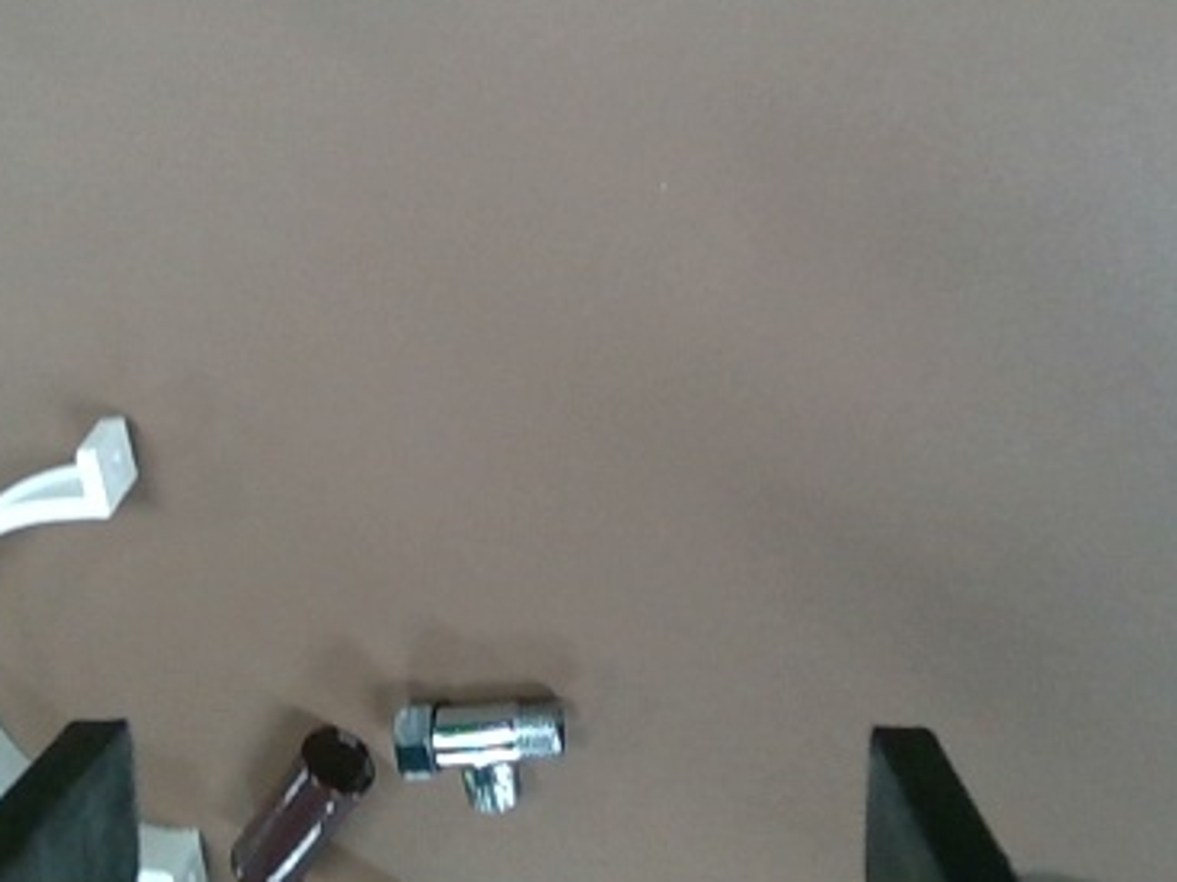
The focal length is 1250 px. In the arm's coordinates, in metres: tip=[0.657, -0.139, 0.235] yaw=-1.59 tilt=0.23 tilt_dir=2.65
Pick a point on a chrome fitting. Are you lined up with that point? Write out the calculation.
Chrome fitting: pixel (479, 742)
Spot straight below the gripper: (623, 305)
Gap right in the image ~ -0.050 m
Gap up in the image ~ -0.155 m
Image right, in the arm's axes = (cos(yaw), sin(yaw)) = (cos(-1.59), sin(-1.59)) = (-0.019, -1.000)
Image up, in the arm's axes = (-sin(yaw), cos(yaw)) = (1.000, -0.019)
Move = gap right * image right + gap up * image up = -0.050 * (-0.019, -1.000) + (-0.155) * (1.000, -0.019) = (-0.154, 0.053) m
New position = tip + move = (0.657, -0.139) + (-0.154, 0.053) = (0.503, -0.086) m
Distance to move = sqrt((-0.154)**2 + 0.053**2) = 0.163 m
Lined up (within 0.02 m)? 0.163 >= 0.02, so no
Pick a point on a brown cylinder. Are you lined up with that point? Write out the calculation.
Brown cylinder: pixel (328, 777)
Spot straight below the gripper: (623, 305)
Gap right in the image ~ -0.105 m
Gap up in the image ~ -0.171 m
Image right, in the arm's axes = (cos(yaw), sin(yaw)) = (cos(-1.59), sin(-1.59)) = (-0.019, -1.000)
Image up, in the arm's axes = (-sin(yaw), cos(yaw)) = (1.000, -0.019)
Move = gap right * image right + gap up * image up = -0.105 * (-0.019, -1.000) + (-0.171) * (1.000, -0.019) = (-0.169, 0.108) m
New position = tip + move = (0.657, -0.139) + (-0.169, 0.108) = (0.488, -0.031) m
Distance to move = sqrt((-0.169)**2 + 0.108**2) = 0.201 m
Lined up (within 0.02 m)? 0.201 >= 0.02, so no
